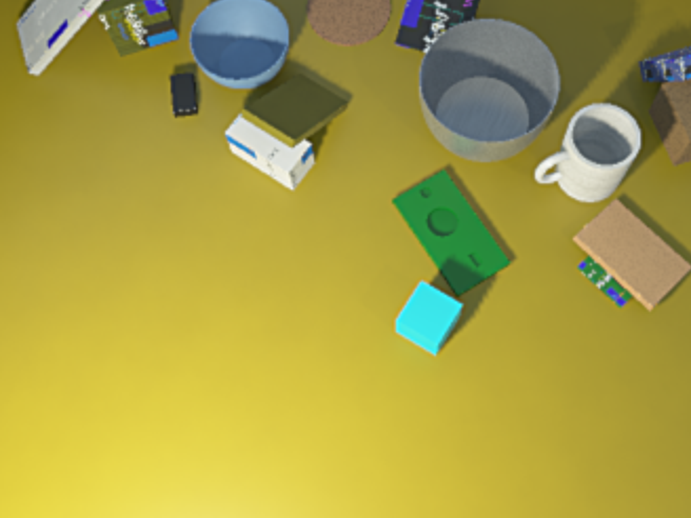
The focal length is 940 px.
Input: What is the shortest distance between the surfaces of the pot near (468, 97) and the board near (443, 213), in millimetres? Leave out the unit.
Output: 21
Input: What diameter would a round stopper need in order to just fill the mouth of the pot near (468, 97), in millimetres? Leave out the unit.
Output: 152
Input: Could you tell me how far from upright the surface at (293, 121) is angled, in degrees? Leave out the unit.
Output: 57
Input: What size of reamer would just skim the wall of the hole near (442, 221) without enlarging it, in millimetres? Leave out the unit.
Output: 36
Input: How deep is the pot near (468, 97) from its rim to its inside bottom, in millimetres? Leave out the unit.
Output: 92
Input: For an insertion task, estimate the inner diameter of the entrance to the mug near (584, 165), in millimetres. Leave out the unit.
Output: 69
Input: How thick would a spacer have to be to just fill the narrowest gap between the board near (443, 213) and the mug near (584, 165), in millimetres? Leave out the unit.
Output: 77
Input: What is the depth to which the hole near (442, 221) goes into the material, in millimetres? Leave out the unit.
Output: 7
